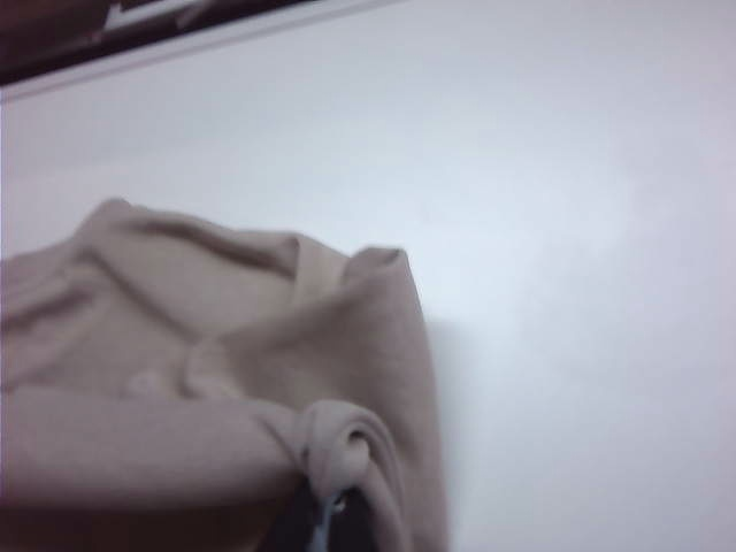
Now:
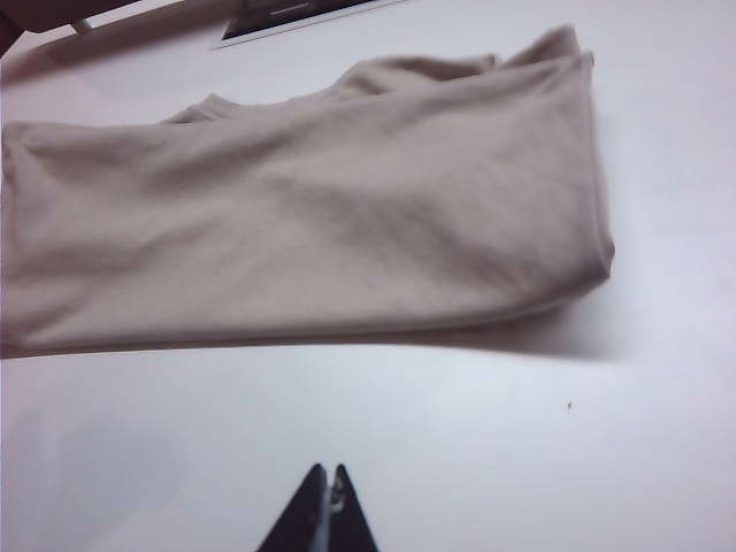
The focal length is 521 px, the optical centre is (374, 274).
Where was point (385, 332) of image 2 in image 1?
out of view
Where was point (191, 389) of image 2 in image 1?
out of view
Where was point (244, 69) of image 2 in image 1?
out of view
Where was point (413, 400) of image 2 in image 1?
out of view
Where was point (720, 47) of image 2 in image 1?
[694, 237]
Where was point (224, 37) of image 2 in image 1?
out of view
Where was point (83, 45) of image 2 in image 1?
out of view
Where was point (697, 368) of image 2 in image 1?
out of view
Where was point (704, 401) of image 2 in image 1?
out of view
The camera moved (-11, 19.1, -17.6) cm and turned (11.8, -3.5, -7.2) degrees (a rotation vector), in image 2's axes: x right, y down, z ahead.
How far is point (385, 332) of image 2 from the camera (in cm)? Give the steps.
In image 1: out of view, so can't triangulate
Estimated depth ~ 31.0 cm
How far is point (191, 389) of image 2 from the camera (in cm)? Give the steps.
In image 1: out of view, so can't triangulate
Estimated depth ~ 33.5 cm
